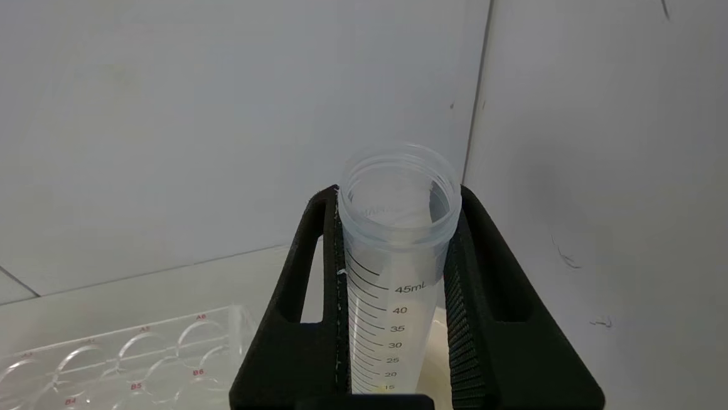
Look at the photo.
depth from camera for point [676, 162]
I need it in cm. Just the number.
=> 15.5
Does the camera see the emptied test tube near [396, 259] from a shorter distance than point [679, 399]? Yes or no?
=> yes
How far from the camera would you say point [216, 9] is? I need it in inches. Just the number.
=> 9.0
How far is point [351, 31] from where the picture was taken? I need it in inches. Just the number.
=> 10.0
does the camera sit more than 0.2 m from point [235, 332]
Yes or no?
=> yes
